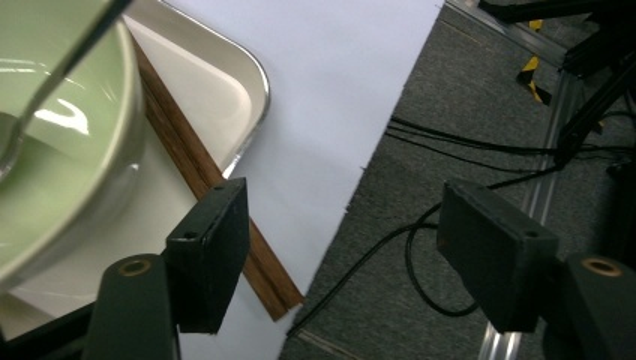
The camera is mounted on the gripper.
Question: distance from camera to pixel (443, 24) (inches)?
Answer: Pixel (443, 24) sits 40 inches from the camera.

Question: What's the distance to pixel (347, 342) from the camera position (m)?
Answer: The z-distance from the camera to pixel (347, 342) is 0.73 metres.

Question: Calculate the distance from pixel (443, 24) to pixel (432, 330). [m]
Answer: The distance separating pixel (443, 24) and pixel (432, 330) is roughly 0.89 metres.

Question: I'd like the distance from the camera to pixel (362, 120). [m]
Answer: Pixel (362, 120) lies at roughly 0.18 metres from the camera.

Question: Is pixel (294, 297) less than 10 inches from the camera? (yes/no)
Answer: Yes

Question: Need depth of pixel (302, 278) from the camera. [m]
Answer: Seen from the camera, pixel (302, 278) lies at a depth of 0.15 metres.

